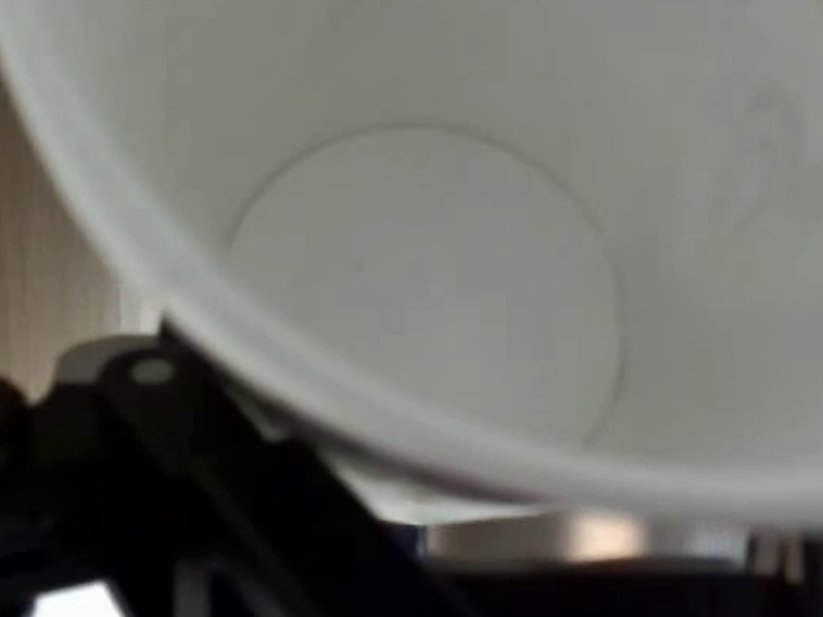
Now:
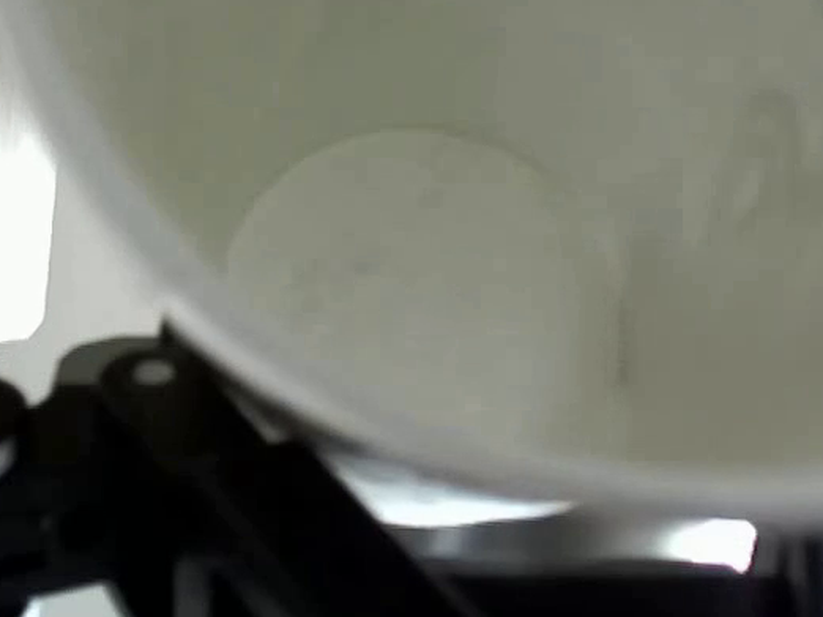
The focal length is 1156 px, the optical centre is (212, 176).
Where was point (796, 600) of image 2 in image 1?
on the gripper
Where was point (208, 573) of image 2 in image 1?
on the gripper
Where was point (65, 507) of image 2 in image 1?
on the gripper
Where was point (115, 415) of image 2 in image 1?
on the gripper
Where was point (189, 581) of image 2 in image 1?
on the gripper
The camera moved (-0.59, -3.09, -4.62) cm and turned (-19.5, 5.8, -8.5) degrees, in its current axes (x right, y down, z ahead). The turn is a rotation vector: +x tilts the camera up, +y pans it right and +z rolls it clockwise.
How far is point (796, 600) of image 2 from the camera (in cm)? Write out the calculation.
In image 1: it moves with the camera, so can't triangulate
Depth by eye ~ 8.3 cm
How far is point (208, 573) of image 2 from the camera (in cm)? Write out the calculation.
In image 1: it moves with the camera, so can't triangulate
Depth by eye ~ 9.9 cm
